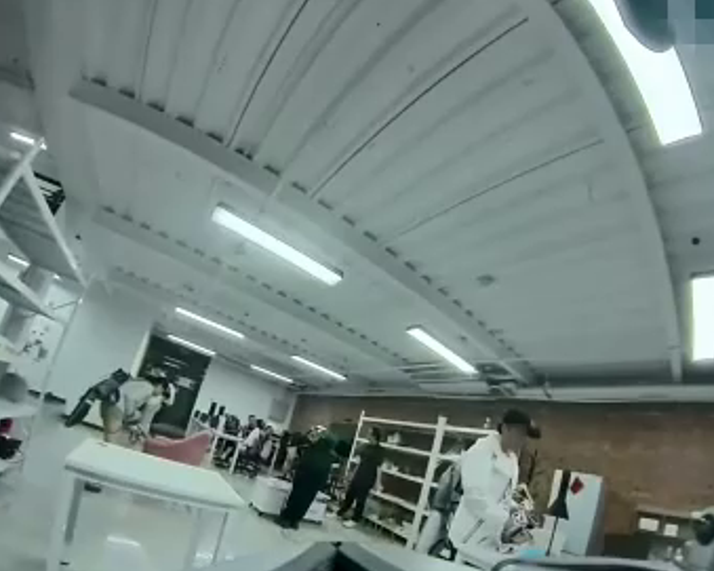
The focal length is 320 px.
Looking at this photo, what's the depth of pixel x=298, y=192?
2.57 m
Looking at this photo, what's the depth of pixel x=472, y=289?
3.15 m
Looking at this photo, what's the depth of pixel x=249, y=331?
5.24 m
Looking at this photo, what's the depth of pixel x=500, y=395?
4.33 m
Looking at this photo, what's the depth of pixel x=554, y=135?
1.72 m
Looking at this photo, what's the depth of pixel x=413, y=226?
2.69 m
